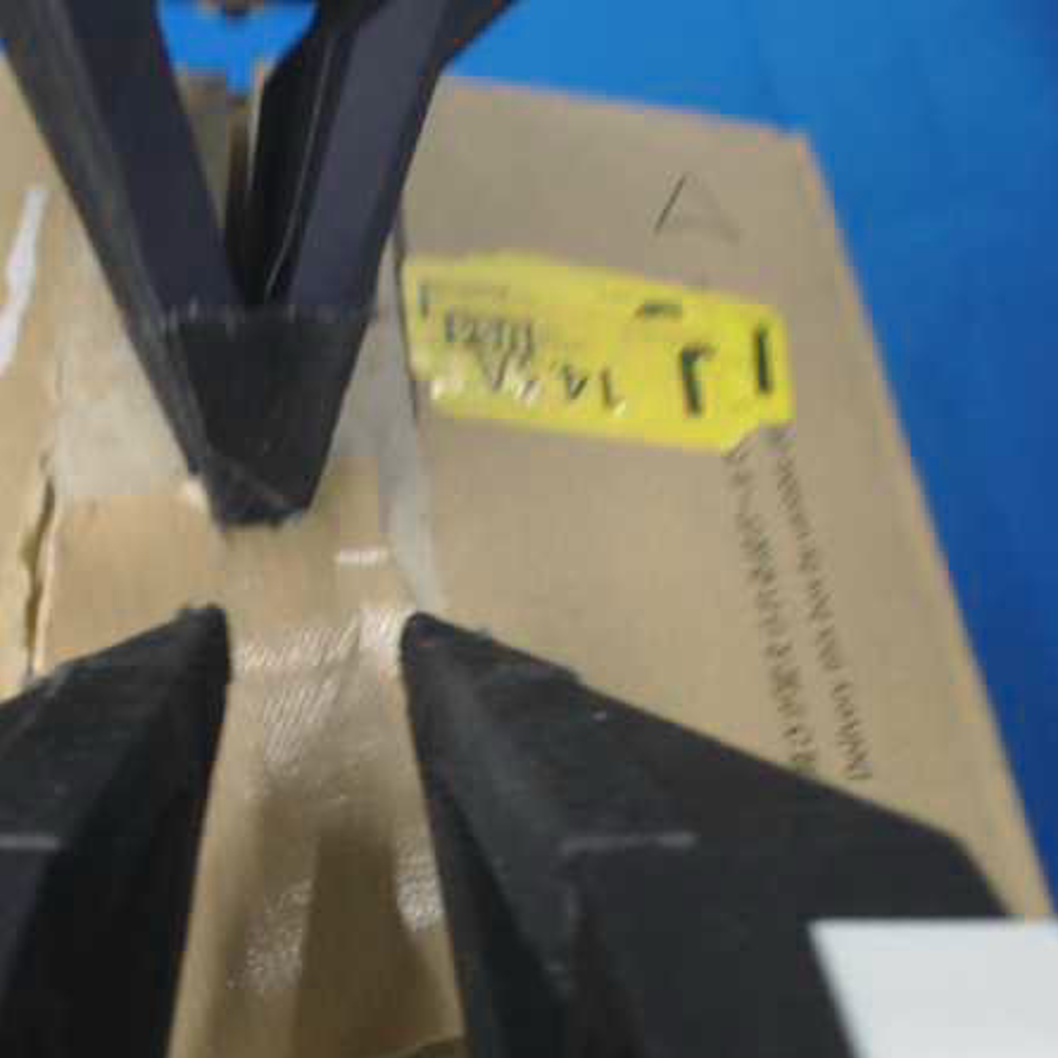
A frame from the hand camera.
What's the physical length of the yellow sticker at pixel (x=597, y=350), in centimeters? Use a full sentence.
From one end to the other, the yellow sticker at pixel (x=597, y=350) is roughly 6 cm.
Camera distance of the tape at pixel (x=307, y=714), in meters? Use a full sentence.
The distance between the lens and the tape at pixel (x=307, y=714) is 0.19 m.
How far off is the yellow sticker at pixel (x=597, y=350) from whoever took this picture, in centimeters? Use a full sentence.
From where the picture was taken, the yellow sticker at pixel (x=597, y=350) is about 23 cm away.
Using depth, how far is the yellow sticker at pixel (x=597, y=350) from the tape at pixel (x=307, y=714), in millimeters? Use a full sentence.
distance from the yellow sticker at pixel (x=597, y=350) to the tape at pixel (x=307, y=714) is roughly 81 mm
